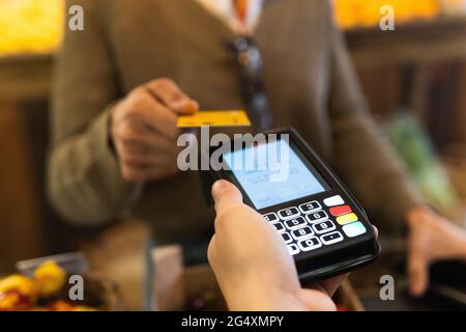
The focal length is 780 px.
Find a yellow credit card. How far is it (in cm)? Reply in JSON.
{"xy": [215, 119], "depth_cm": 81.6}
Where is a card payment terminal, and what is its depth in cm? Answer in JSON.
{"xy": [300, 202], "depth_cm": 76.6}
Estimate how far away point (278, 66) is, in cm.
109.0
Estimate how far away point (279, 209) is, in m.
0.757
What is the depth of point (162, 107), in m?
0.865
